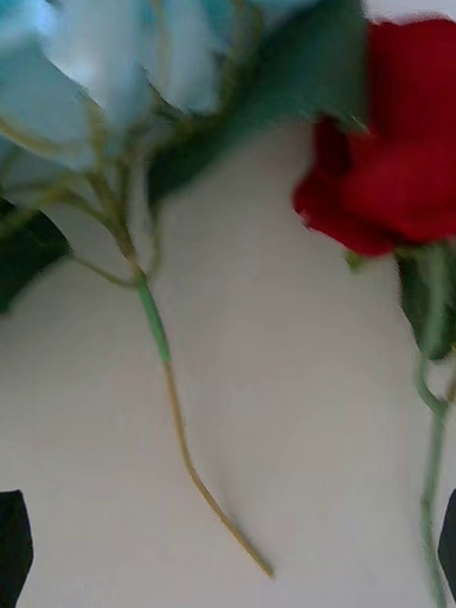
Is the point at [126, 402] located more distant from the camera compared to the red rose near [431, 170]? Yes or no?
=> yes
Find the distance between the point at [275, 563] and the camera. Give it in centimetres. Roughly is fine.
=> It's roughly 23 cm from the lens.
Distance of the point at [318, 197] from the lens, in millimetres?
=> Close to 156 mm.
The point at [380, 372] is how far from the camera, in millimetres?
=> Its depth is about 209 mm.
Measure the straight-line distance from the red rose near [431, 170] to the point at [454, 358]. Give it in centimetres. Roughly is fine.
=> About 13 cm apart.
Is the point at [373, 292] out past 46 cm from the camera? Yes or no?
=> no
